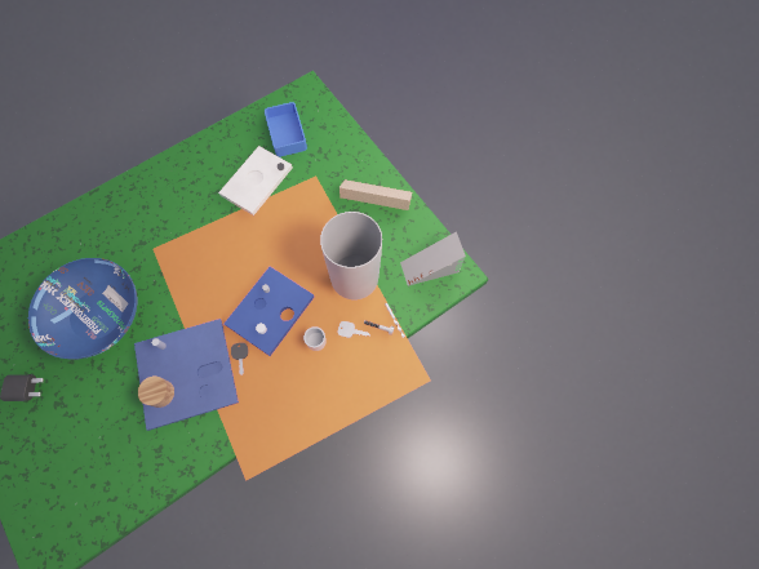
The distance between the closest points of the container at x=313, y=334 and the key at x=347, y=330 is 22 mm.
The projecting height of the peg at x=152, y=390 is 34 mm.
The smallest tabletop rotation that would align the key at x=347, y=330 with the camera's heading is 78 deg.
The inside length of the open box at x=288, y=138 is 92 mm.
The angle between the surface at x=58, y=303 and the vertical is 54 deg.
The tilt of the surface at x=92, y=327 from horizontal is 0 deg.
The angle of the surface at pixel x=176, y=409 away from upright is 89 deg.
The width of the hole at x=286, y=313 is 25 mm.
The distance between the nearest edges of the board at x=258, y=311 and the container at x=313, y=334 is 32 mm.
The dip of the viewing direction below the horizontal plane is 70 deg.
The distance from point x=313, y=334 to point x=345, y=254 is 152 mm.
